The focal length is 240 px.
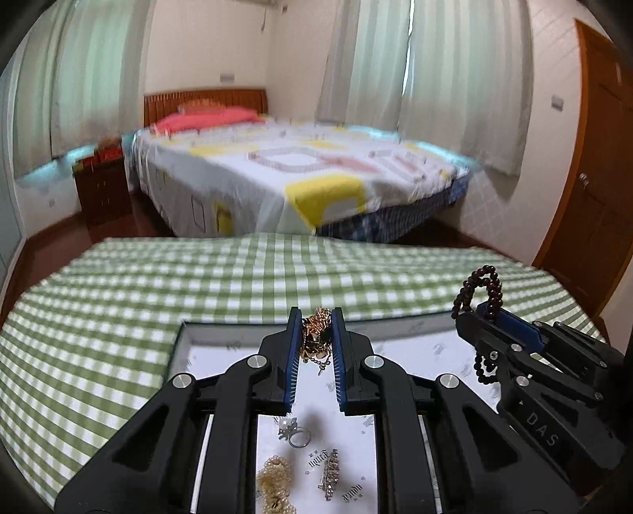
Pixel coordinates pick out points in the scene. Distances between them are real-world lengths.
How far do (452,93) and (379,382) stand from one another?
1710 mm

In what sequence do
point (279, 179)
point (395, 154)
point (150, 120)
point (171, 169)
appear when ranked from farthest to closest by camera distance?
1. point (150, 120)
2. point (395, 154)
3. point (171, 169)
4. point (279, 179)

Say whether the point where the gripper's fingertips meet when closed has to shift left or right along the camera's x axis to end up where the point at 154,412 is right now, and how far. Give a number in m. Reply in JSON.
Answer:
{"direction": "left", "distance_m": 0.047}

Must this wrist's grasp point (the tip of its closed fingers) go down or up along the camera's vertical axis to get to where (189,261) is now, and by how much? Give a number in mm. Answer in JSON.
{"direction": "up", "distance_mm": 26}

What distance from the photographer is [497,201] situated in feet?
4.163

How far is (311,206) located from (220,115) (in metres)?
1.782

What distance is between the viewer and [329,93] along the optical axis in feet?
5.722

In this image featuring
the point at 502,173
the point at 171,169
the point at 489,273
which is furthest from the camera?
the point at 502,173

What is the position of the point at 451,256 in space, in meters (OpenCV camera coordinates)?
(0.281, 0.002, 0.458)

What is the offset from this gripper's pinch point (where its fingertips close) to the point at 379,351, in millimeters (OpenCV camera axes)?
(67, 68, 110)

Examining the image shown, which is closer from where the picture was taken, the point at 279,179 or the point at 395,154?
the point at 279,179

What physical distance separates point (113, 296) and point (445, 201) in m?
1.441

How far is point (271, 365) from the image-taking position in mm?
79

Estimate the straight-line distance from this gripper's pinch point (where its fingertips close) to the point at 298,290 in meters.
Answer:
0.181

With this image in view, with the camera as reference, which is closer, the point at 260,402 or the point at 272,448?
the point at 260,402

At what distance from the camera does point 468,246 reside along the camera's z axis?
1.495 meters

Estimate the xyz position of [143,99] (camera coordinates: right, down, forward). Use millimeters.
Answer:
(-1479, -1330, 1360)

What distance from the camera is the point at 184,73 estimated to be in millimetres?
1586

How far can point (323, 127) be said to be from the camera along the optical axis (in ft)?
5.819

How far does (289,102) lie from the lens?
2.178 meters

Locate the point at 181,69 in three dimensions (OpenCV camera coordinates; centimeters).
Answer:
(-128.2, -176.2, 153.4)

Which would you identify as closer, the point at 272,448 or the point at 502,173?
the point at 272,448

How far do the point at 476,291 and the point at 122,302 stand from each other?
21.04 inches

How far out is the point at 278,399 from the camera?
0.215ft

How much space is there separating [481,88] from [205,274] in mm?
1701

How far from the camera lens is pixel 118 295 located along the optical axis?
257 mm

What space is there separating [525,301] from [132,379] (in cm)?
59.7
